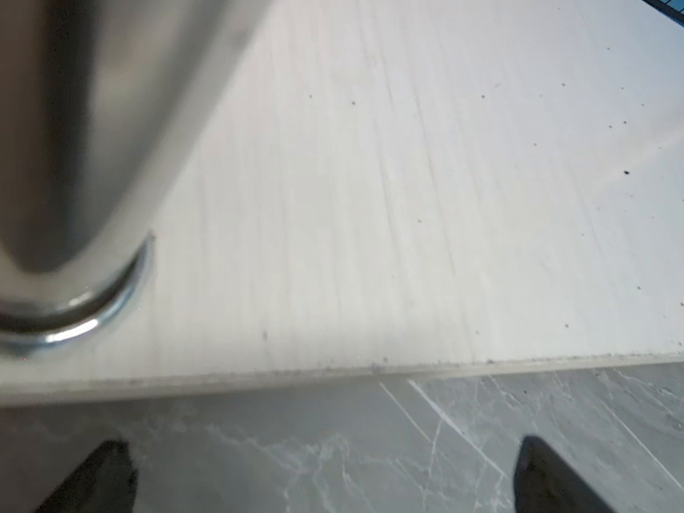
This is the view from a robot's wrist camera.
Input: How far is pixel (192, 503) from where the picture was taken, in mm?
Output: 134mm from the camera.
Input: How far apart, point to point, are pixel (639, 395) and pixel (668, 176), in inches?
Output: Around 4.1in.
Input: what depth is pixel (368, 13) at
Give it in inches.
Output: About 5.8in.
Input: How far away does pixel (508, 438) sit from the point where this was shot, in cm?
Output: Around 20.2cm.
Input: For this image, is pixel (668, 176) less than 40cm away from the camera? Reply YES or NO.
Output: YES
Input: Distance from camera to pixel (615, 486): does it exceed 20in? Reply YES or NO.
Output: NO
